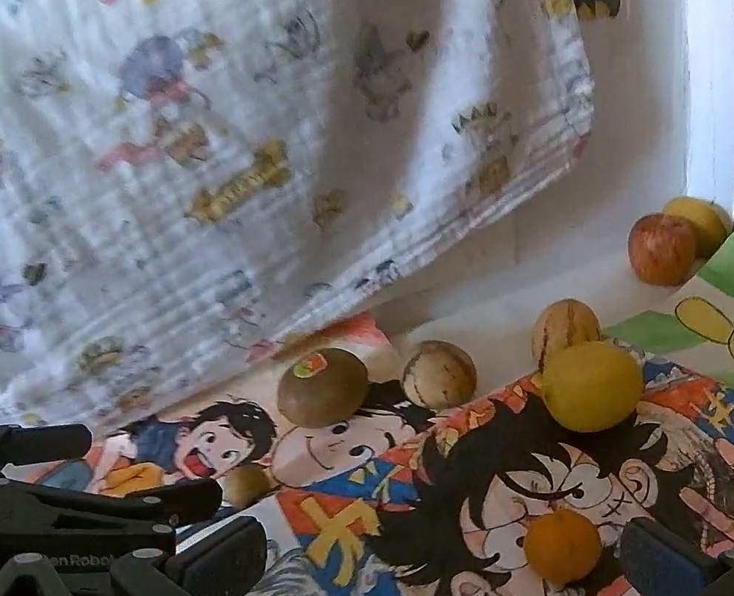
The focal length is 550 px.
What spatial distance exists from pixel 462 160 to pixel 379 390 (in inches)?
6.95

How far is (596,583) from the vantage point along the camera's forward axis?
0.724 ft

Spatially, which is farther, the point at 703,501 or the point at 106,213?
the point at 106,213

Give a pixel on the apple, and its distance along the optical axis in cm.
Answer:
[662,249], 41.9 cm

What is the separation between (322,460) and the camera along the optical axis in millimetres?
345

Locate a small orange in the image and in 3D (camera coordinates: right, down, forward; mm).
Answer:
(563, 545), at (88, 112, 222)

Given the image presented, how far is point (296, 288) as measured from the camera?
0.390 metres

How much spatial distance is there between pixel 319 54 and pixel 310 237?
0.405ft

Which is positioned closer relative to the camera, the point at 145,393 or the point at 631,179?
the point at 145,393

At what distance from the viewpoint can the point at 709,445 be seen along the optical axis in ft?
0.870

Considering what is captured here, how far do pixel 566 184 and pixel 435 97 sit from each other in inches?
6.29

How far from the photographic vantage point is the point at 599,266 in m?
0.482

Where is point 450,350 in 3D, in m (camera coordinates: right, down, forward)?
(0.054, 0.034, 0.356)

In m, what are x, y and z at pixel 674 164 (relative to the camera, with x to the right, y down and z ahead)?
(0.307, -0.149, 0.492)

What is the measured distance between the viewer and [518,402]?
35.2 cm

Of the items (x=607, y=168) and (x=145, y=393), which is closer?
(x=145, y=393)

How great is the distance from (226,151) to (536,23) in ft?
0.793

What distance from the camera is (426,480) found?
1.012ft

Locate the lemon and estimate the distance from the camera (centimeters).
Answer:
[592,387], 29.4 centimeters

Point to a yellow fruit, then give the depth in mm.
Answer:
(702,214), 450 mm

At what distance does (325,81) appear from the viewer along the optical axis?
0.331 m
